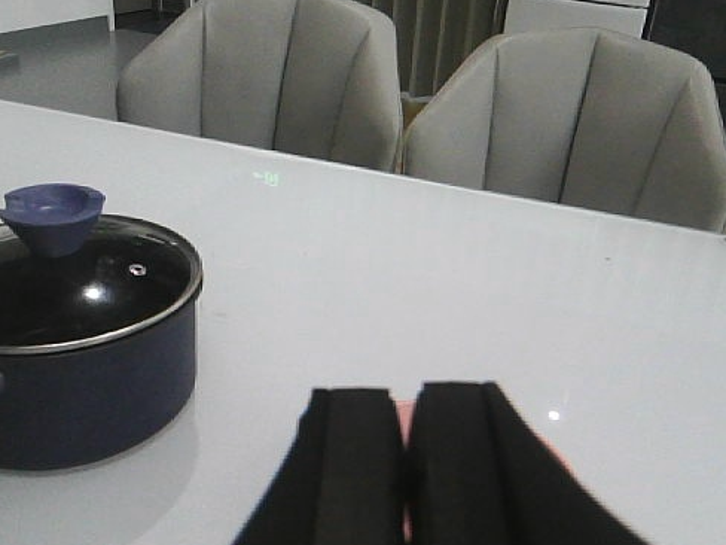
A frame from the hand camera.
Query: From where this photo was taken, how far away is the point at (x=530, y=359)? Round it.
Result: 58 centimetres
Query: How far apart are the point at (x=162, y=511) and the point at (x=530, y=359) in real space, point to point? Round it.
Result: 30 centimetres
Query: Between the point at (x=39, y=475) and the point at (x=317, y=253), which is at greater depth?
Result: The point at (x=317, y=253)
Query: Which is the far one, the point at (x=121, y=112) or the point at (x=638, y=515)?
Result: The point at (x=121, y=112)
